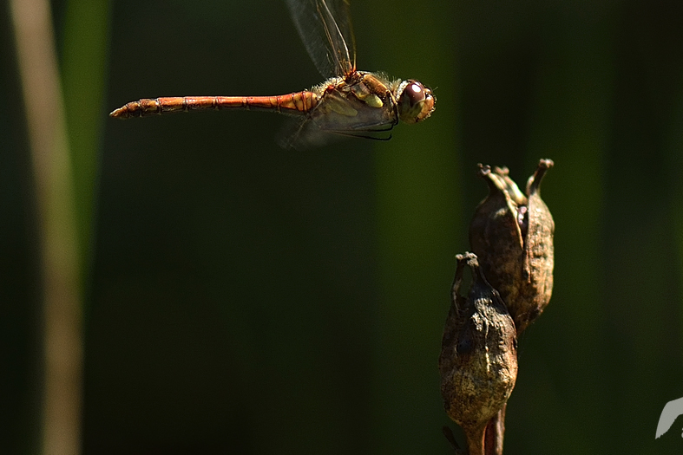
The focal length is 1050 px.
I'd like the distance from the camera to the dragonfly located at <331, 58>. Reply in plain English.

The range from the camera to the dragonfly located at <331, 58> is 153 mm.

